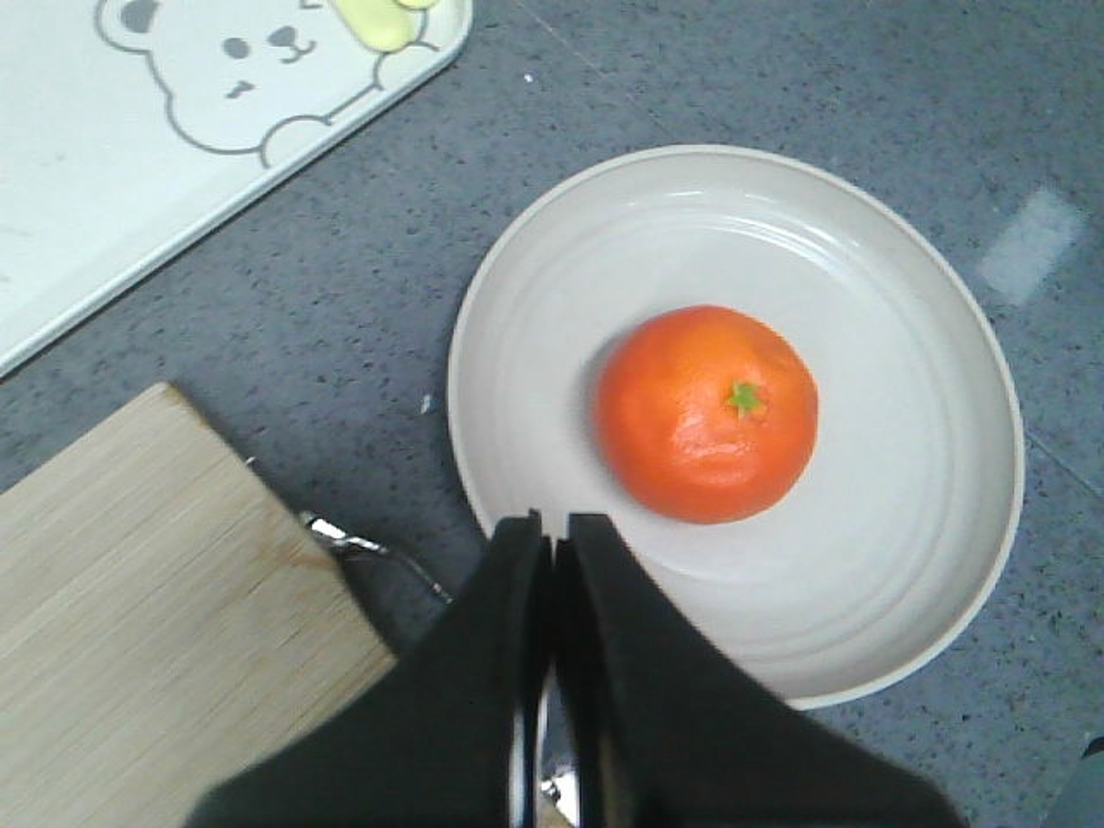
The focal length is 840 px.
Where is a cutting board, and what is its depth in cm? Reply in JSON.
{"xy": [181, 633], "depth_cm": 24.5}
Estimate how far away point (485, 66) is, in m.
0.347
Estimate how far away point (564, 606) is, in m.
0.114
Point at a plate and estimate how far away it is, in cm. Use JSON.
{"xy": [837, 590], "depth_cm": 29.3}
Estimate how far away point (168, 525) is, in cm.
25.4
